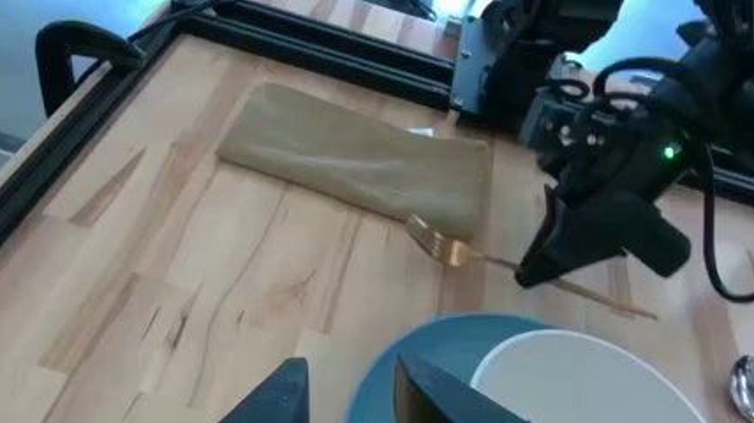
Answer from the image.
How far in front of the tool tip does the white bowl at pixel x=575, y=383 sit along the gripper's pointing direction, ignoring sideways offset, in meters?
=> 0.209
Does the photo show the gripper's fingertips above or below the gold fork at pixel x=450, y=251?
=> below
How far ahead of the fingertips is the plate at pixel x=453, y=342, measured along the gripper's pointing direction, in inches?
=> 10.4
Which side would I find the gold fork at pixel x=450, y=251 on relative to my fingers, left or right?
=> right
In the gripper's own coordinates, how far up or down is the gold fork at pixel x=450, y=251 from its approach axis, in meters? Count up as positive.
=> -0.086
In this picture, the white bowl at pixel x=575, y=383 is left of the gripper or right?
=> right
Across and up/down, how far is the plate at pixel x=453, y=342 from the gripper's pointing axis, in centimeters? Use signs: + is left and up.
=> (-9.9, -12.1)
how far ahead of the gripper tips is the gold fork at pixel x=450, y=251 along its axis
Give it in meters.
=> 0.371
